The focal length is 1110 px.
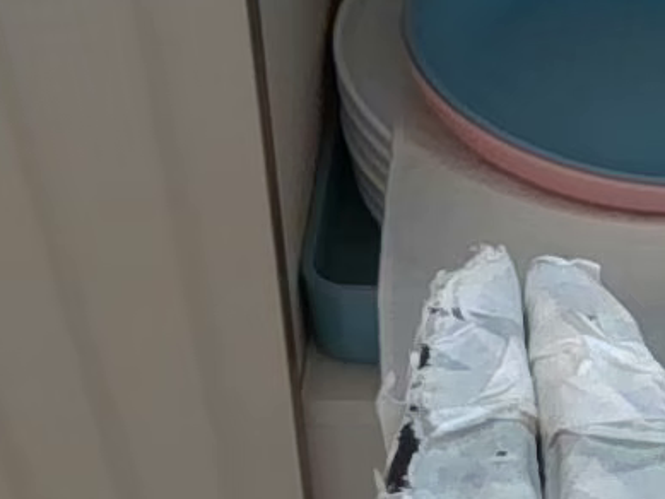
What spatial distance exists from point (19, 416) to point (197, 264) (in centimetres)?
10.7

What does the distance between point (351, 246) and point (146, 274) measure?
3.70 inches

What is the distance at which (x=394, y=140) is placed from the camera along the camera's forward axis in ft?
1.382

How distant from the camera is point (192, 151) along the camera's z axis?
1.062 feet

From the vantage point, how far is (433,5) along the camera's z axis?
469mm

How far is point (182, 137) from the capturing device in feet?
1.052

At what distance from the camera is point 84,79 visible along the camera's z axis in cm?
31.3

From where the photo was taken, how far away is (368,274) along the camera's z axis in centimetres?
41.0

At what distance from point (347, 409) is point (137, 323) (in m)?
0.091

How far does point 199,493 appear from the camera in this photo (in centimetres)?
42.5

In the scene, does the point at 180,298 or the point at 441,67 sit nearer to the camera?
the point at 180,298

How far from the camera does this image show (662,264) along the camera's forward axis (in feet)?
1.277

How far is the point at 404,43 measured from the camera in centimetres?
44.7

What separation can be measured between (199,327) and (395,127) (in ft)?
0.373

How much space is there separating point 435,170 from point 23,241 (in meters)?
0.147

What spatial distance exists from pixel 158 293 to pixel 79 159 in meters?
0.053

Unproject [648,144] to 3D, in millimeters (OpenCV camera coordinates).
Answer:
(122, -40, 422)

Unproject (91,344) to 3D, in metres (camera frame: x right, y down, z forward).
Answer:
(-0.080, 0.032, 0.380)

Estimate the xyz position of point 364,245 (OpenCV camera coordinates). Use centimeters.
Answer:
(1.4, -0.1, 42.3)
